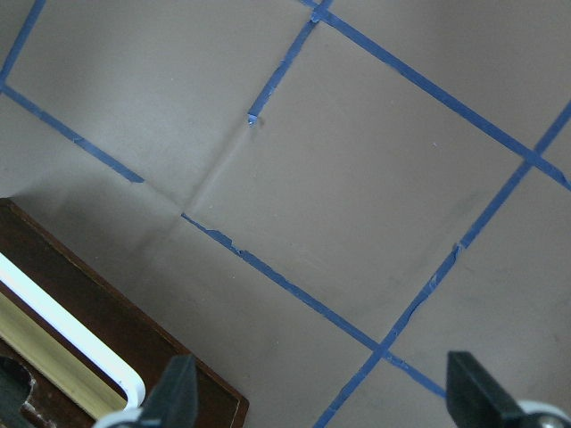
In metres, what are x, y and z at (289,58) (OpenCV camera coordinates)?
(-0.001, -0.148, 0.400)

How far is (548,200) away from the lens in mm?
394

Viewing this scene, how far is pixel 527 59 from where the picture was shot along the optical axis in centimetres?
38.0

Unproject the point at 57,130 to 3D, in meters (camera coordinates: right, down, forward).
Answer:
(-0.245, -0.085, 0.431)

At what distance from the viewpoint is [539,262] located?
0.402 meters

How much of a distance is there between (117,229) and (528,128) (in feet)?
1.389

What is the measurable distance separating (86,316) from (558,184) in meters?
0.462

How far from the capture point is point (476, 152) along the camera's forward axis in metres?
0.395

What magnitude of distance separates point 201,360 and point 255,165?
22.0 cm

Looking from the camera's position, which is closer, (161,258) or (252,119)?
(252,119)

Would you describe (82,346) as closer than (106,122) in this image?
Yes

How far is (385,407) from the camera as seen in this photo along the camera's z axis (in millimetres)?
436

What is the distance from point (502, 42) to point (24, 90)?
0.478m

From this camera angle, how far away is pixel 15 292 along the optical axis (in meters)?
0.281

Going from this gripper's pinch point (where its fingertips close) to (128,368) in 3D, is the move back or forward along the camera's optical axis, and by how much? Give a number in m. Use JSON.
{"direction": "forward", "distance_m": 0.126}

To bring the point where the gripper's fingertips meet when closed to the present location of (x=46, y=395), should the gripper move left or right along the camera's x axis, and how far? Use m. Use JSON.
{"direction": "left", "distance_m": 0.169}

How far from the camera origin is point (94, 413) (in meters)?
0.276

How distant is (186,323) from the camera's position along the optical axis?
0.445 metres

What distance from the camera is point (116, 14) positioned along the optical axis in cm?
41.0

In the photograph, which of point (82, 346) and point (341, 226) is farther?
point (341, 226)

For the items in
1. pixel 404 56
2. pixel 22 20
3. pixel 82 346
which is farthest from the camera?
pixel 22 20

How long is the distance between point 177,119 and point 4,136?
193 mm

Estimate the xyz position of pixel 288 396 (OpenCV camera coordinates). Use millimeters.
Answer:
(-2, 200, 444)

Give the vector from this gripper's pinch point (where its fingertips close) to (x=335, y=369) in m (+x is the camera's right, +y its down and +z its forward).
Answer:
(0.036, 0.107, 0.276)

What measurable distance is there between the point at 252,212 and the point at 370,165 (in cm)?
12.8

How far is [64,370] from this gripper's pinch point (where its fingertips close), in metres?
0.214

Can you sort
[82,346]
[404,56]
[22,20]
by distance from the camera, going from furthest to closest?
[22,20] > [404,56] > [82,346]
